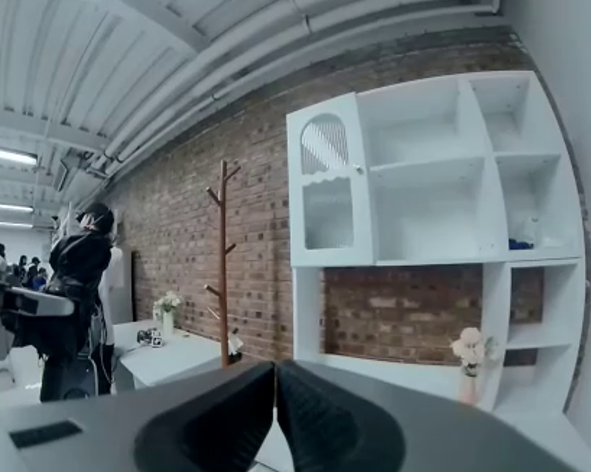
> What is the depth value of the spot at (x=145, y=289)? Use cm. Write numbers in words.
One hundred ninety-one centimetres
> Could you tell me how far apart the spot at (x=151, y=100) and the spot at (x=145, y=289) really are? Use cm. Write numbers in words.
One hundred seventy-eight centimetres
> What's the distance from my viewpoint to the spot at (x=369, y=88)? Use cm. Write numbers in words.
One hundred nine centimetres
